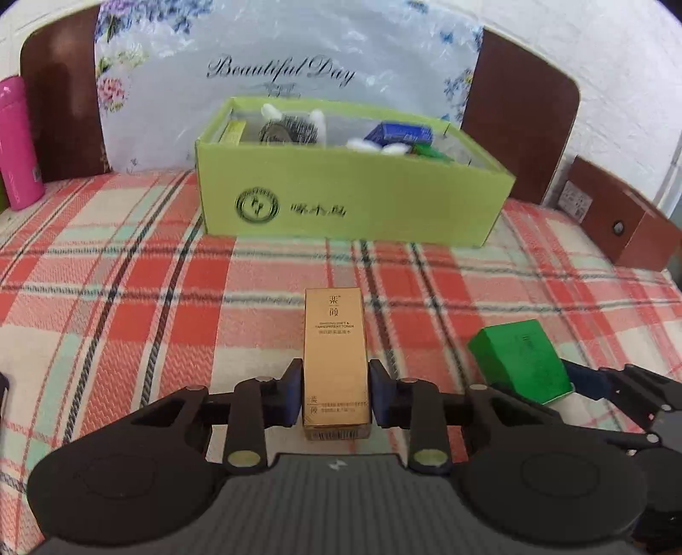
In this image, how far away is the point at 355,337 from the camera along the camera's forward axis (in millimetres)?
145

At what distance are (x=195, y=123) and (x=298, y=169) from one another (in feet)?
0.68

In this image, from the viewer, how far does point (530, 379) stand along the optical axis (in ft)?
0.55

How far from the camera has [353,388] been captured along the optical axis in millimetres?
129

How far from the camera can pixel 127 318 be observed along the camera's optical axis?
18.8 cm

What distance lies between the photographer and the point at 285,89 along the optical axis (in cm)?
31.2

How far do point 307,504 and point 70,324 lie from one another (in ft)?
0.74

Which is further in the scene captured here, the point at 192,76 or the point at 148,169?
the point at 148,169

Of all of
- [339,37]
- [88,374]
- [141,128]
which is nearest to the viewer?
[88,374]

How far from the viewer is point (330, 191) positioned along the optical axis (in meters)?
0.24

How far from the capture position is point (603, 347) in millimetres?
239

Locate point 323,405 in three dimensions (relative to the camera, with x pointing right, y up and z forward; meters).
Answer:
(-0.005, -0.048, 0.125)

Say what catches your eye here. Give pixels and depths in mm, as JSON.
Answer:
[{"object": "tall gold carton", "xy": [336, 342], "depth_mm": 143}, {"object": "lime-green cardboard bin", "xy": [354, 205], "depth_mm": 254}]

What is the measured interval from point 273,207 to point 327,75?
19.5cm

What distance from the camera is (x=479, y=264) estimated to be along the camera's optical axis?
0.29 m

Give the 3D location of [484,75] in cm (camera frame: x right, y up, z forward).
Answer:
(19.4, 27.8, 31.0)

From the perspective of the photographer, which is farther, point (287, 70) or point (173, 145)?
point (173, 145)

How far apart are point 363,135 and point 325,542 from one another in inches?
15.25
